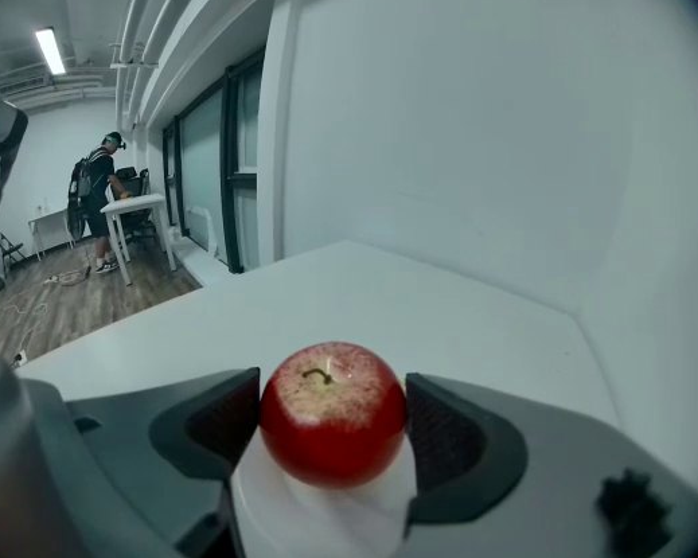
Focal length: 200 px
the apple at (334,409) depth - 2.7 inches
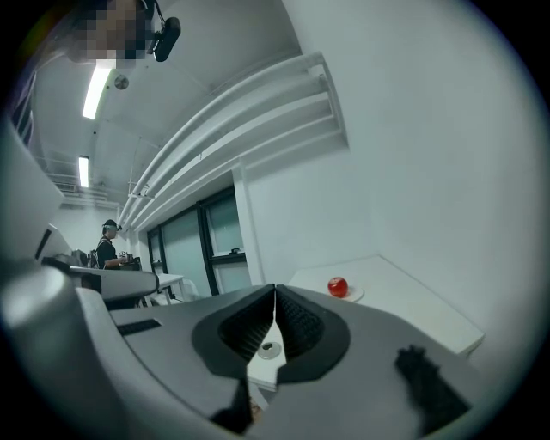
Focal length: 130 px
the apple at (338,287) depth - 16.9 inches
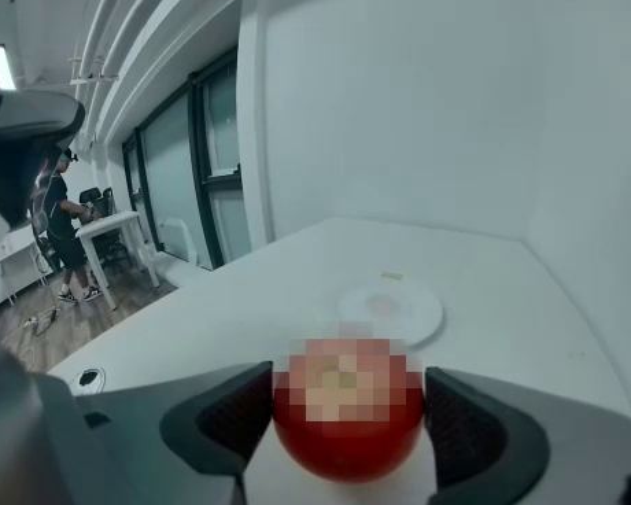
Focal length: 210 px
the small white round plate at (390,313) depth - 8.6 inches
